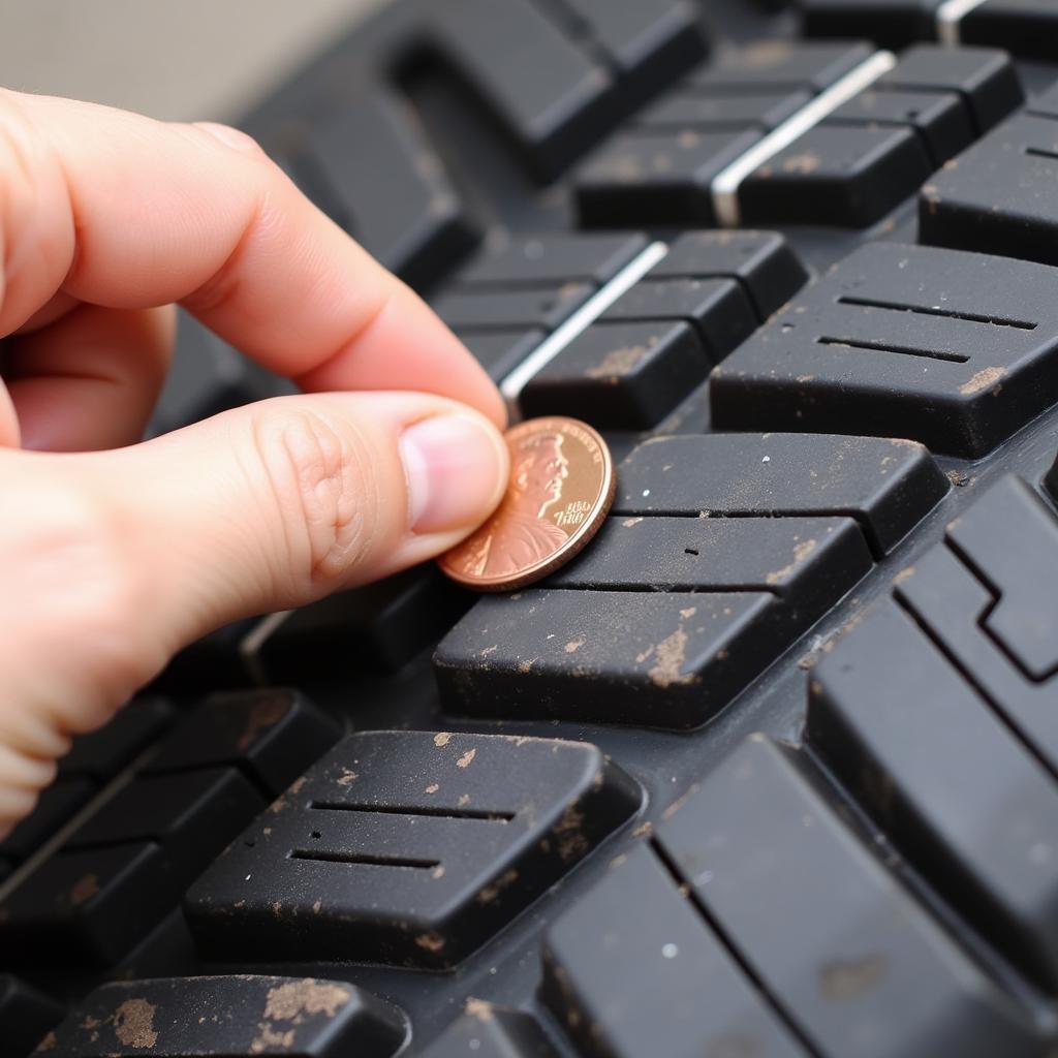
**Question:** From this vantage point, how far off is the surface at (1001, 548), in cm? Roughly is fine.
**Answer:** 17

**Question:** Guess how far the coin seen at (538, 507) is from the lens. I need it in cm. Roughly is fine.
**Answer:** 21

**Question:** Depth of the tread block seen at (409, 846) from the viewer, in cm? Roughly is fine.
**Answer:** 18

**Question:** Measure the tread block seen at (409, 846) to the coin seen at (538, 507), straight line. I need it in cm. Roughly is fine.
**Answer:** 4

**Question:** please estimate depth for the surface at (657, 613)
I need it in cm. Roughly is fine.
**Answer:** 19

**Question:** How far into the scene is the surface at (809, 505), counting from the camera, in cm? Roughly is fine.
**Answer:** 19

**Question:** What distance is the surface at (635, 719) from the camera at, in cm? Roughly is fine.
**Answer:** 19

